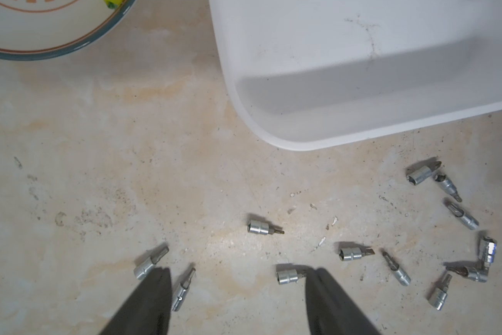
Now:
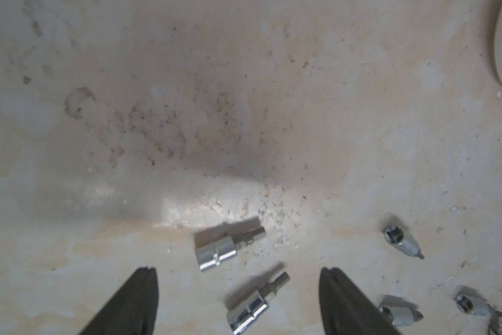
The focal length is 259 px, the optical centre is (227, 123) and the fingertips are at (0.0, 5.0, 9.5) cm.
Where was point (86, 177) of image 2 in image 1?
[74, 249]
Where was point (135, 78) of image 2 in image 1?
[78, 200]
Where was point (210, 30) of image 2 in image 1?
[100, 167]
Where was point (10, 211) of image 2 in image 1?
[49, 275]
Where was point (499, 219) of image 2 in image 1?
[336, 188]
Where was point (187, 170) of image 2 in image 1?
[116, 231]
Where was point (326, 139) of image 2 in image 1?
[181, 189]
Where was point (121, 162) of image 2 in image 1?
[86, 237]
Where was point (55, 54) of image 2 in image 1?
[45, 204]
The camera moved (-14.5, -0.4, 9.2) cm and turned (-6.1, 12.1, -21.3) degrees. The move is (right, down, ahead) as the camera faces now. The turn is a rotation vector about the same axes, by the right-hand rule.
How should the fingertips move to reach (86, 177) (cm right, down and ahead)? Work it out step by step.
Match in image 1: (74, 249)
Lens distortion: small
With the camera's turn undone = (74, 249) rotated by (6.1, -12.1, 21.3) degrees = (-41, 154)
Shift in x = -41 - 86 = -127 px
Pixels from centre = -41 - 227 = -268 px
Depth = (focal length * move right - pixels from centre * move ahead) / shift = (259 * (-14.5) - (-268) * 9.2) / (-127) = (-3755.5 - (-2465.6)) / (-127) = -1289.9 / (-127) = 10.2 cm
Right of the camera = (x - centre x) * depth / focal length = (86 - 227) * 10.2 / 259 = -5.6 cm
Down from the camera = (y - centre y) * depth / focal length = (177 - 123) * 10.2 / 259 = 2.1 cm
Offset = (right, down, depth) - fingertips = (-5.6, 2.1, 10.2) - (0.0, 5.0, 9.5) = (-5.6, -2.9, 0.7) cm
Would the fingertips close on that exact spot? no
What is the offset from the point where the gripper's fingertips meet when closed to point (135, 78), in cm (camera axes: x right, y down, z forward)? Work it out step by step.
Match in image 1: (78, 200)
Lens distortion: small
With the camera's turn undone = (78, 200) rotated by (6.1, -12.1, 21.3) degrees = (-19, 103)
Shift in x = -19 - 135 = -154 px
Pixels from centre = -19 - 227 = -246 px
Depth = (focal length * move right - pixels from centre * move ahead) / shift = (259 * (-14.5) - (-246) * 9.2) / (-154) = (-3755.5 - (-2263.2)) / (-154) = -1492.3 / (-154) = 9.7 cm
Right of the camera = (x - centre x) * depth / focal length = (135 - 227) * 9.7 / 259 = -3.4 cm
Down from the camera = (y - centre y) * depth / focal length = (78 - 123) * 9.7 / 259 = -1.7 cm
Offset = (right, down, depth) - fingertips = (-3.4, -1.7, 9.7) - (0.0, 5.0, 9.5) = (-3.4, -6.7, 0.2) cm
Would the fingertips close on that exact spot? no
